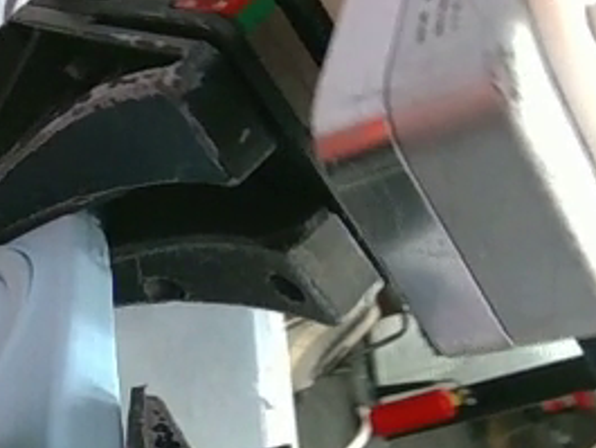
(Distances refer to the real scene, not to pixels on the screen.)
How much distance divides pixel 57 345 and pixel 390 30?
0.242 ft

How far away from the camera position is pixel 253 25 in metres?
0.155

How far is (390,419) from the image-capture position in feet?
14.135

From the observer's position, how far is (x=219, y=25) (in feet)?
0.505

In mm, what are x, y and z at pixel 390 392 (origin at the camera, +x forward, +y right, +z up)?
(4494, 386, -756)

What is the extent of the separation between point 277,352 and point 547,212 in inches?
38.35

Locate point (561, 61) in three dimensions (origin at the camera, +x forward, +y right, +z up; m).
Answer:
(0.112, 0.027, 0.017)

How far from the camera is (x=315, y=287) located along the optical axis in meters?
0.176

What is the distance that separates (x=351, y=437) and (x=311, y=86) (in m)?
3.992

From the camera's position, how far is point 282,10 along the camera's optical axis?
0.159 meters

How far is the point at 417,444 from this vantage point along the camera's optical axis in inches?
185.60

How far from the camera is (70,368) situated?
0.485ft

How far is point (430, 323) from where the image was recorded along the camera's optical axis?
0.127 metres

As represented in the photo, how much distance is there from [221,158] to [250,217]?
2.3cm

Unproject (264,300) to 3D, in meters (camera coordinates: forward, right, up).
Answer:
(0.189, -0.007, -0.015)

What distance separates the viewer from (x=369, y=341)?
459.7 centimetres
